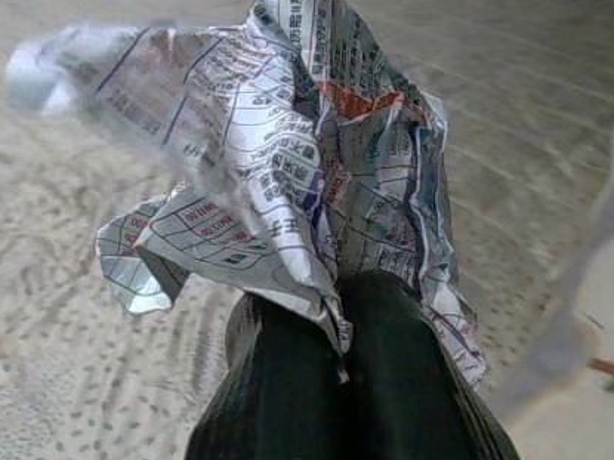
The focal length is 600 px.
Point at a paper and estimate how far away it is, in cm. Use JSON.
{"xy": [302, 145], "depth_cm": 9.2}
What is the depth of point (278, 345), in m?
0.07
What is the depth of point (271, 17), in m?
0.10
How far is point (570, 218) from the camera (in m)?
0.67
